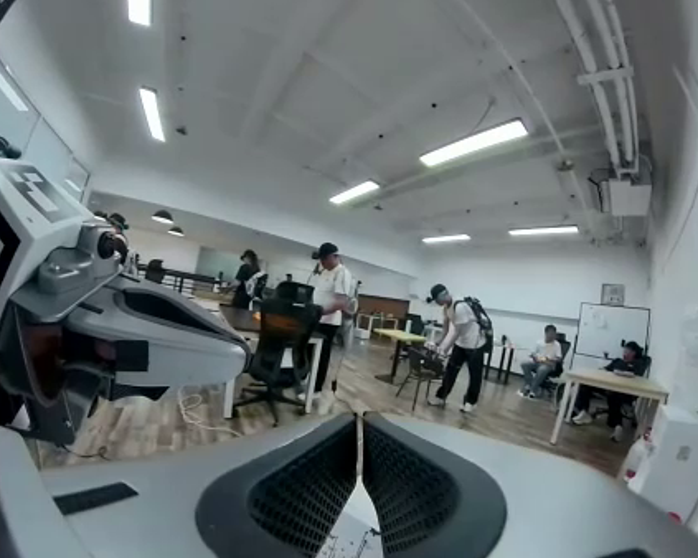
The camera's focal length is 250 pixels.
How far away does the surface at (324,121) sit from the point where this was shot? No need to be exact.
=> 324 cm
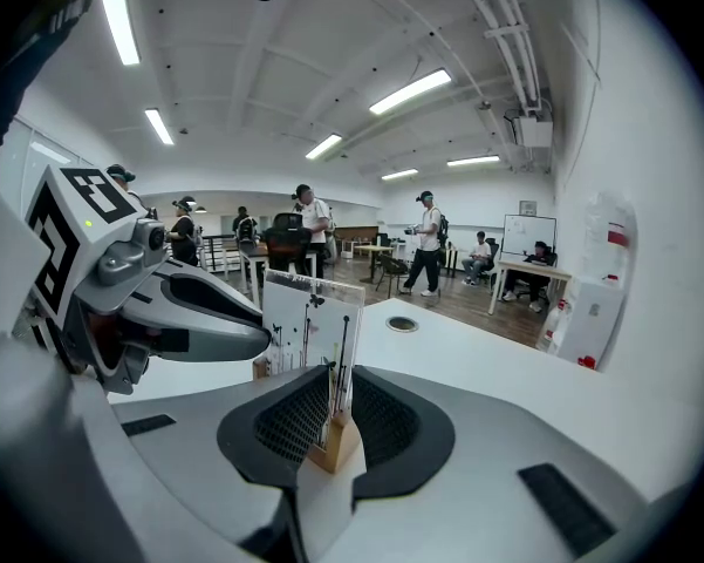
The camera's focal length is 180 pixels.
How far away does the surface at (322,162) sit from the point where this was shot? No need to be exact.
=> 433 cm
